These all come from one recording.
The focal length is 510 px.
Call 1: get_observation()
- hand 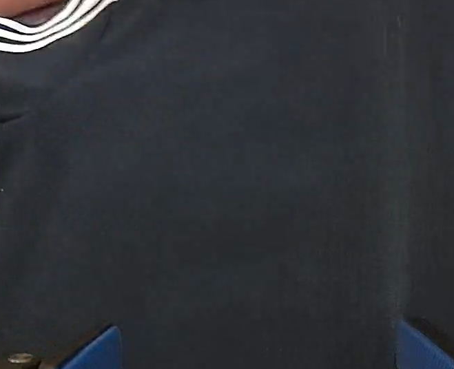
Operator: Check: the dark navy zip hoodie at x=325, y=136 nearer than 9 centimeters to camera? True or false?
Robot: False.
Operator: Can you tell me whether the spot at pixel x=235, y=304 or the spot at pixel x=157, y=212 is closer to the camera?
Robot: Going with the spot at pixel x=235, y=304.
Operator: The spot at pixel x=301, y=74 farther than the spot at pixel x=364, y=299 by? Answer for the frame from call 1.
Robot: Something like 8.1 centimeters.
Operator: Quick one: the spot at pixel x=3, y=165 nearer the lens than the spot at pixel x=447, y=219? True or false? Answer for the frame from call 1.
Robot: False.
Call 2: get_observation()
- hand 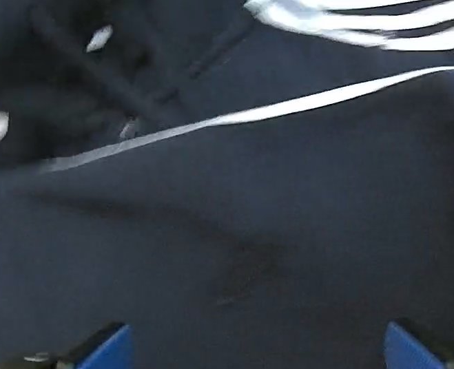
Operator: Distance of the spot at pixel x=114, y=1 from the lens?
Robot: Somewhere near 30.3 centimeters.
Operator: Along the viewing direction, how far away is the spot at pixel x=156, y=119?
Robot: Roughly 29.3 centimeters from the viewpoint.
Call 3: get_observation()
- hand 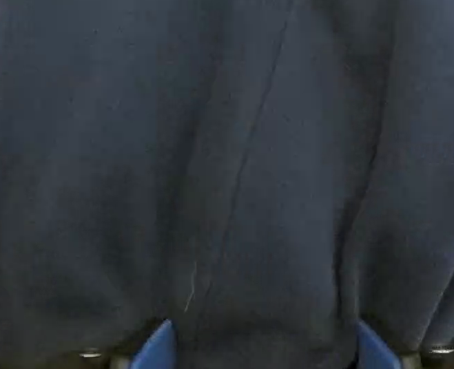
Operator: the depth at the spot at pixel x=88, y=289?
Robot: Looks like 13.9 centimeters.
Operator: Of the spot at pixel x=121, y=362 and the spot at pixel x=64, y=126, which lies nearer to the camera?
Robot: The spot at pixel x=121, y=362 is closest.
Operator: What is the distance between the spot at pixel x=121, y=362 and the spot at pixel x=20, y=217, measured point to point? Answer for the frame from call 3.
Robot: About 6.0 centimeters apart.
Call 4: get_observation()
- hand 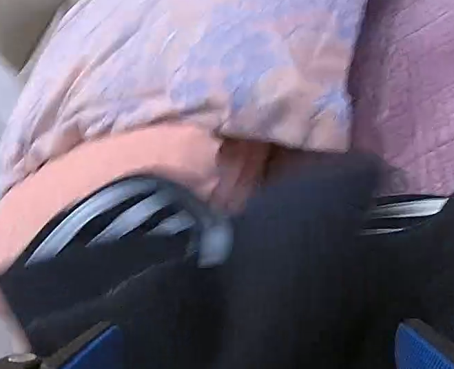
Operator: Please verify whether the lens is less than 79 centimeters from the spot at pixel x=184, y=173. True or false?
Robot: True.
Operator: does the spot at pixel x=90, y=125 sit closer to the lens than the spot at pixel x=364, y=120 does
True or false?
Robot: False.
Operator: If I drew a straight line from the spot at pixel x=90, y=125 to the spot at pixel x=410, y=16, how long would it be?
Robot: Somewhere around 37.8 centimeters.
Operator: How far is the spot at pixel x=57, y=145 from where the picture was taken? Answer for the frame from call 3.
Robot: Maybe 14.2 centimeters.
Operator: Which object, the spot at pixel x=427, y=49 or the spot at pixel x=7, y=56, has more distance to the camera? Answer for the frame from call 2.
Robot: The spot at pixel x=7, y=56, by depth.
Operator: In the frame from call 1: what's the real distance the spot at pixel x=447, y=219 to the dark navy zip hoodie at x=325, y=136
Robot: That's roughly 6.6 centimeters.
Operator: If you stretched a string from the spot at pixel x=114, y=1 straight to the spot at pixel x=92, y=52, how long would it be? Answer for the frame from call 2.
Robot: 3.6 centimeters
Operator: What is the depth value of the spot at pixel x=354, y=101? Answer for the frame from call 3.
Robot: Looks like 15.6 centimeters.
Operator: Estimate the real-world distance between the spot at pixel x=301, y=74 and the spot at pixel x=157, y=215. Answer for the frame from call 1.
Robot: Estimated: 9.7 centimeters.
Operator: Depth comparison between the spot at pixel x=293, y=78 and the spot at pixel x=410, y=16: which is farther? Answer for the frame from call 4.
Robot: The spot at pixel x=410, y=16 is further.
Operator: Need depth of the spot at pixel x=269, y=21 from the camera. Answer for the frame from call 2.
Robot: Roughly 28.6 centimeters.
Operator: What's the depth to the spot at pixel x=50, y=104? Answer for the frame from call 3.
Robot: The camera is 14.7 centimeters from the spot at pixel x=50, y=104.
